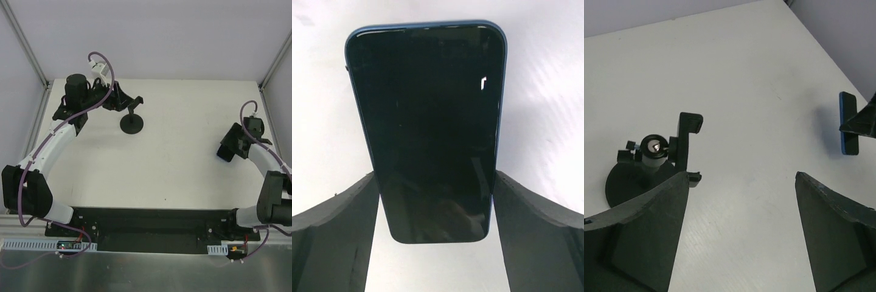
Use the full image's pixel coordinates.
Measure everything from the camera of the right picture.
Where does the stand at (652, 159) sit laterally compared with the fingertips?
Left: 8.8 cm
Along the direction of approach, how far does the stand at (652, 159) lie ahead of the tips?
Around 5.7 cm
